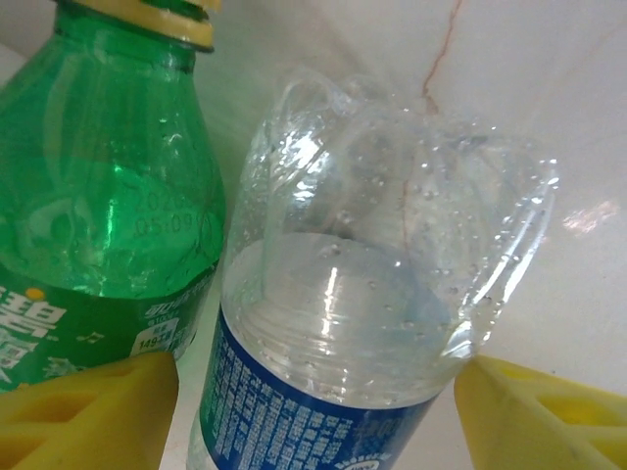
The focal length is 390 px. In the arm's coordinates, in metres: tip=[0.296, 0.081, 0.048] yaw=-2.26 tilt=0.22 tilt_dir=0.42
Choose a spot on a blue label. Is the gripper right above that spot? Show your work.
Blue label: at (294, 416)
Where the gripper would land: (317, 372)
Offset right in the image ≈ 0.000 m
Offset up in the image ≈ 0.011 m, after correcting for the viewing angle (in raw pixels, the point is below the landing spot)
Image right, in the arm's axes = (cos(yaw), sin(yaw)) = (cos(-2.26), sin(-2.26)) = (-0.636, -0.772)
Image up, in the arm's axes = (-sin(yaw), cos(yaw)) = (0.772, -0.636)
Move = offset right × image right + offset up × image up = 0.000 × (-0.636, -0.772) + 0.011 × (0.772, -0.636) = (0.008, -0.007) m
Goal = tip + move = (0.296, 0.081) + (0.008, -0.007) = (0.304, 0.074) m
Distance to move = √(0.008² + (-0.007)²) = 0.011 m
Lined up (within 0.02 m)? 0.011 < 0.02, so yes
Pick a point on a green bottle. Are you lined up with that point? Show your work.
Green bottle: at (108, 215)
Where the gripper would land: (317, 372)
Offset right in the image ≈ -0.037 m
Offset up in the image ≈ 0.043 m
Image right, in the arm's axes = (cos(yaw), sin(yaw)) = (cos(-2.26), sin(-2.26)) = (-0.636, -0.772)
Image up, in the arm's axes = (-sin(yaw), cos(yaw)) = (0.772, -0.636)
Move = offset right × image right + offset up × image up = -0.037 × (-0.636, -0.772) + 0.043 × (0.772, -0.636) = (0.057, 0.001) m
Goal = tip + move = (0.296, 0.081) + (0.057, 0.001) = (0.353, 0.082) m
Distance to move = √(0.057² + 0.001²) = 0.057 m
Lined up (within 0.02 m)? 0.057 ≥ 0.02, so no
